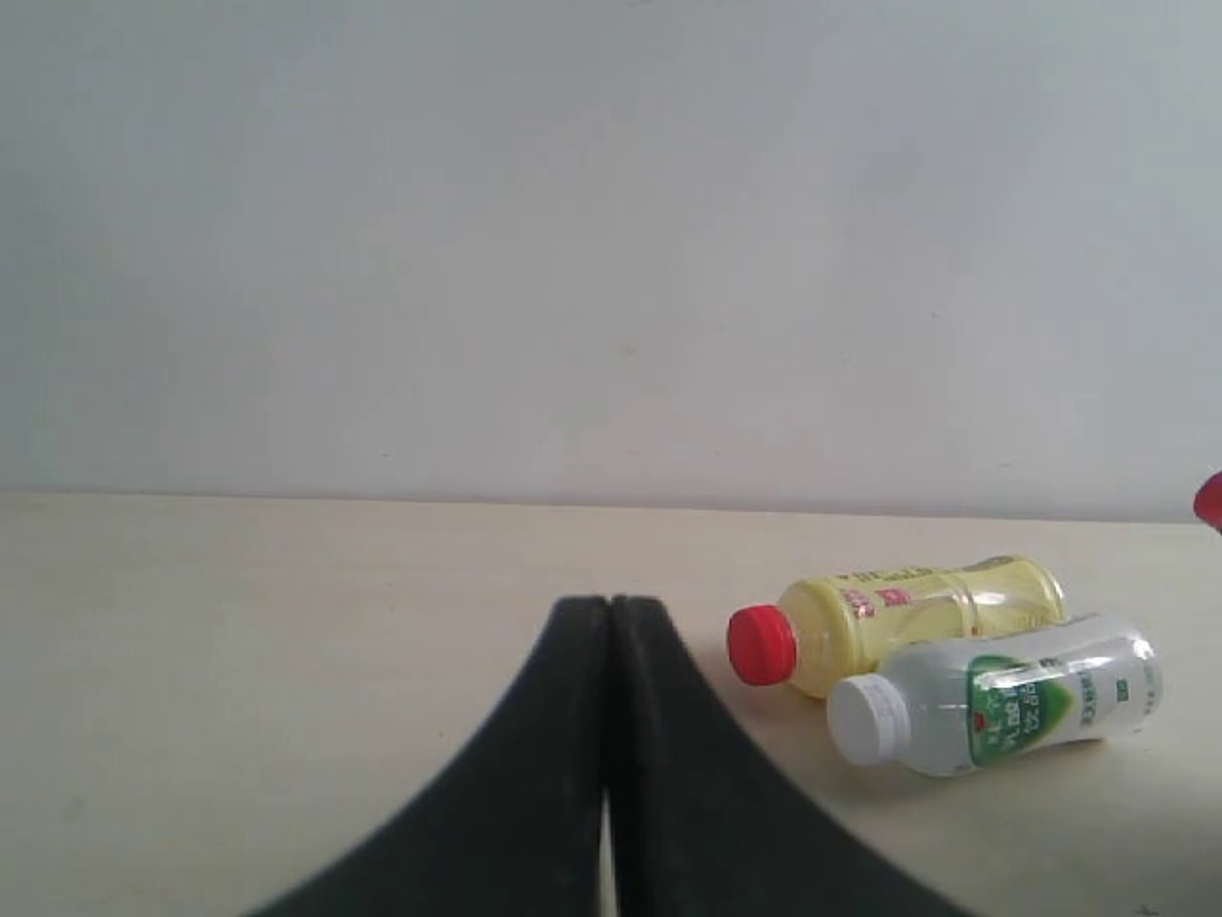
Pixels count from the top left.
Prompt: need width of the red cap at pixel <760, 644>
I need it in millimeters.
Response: about 38 mm

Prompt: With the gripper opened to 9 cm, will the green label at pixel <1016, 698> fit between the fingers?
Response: yes

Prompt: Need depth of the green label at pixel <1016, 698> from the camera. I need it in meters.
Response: about 0.447 m

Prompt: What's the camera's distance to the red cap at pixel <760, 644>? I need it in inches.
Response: about 19.3 in

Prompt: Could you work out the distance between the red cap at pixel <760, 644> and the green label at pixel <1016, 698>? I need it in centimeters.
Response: about 12.2 cm

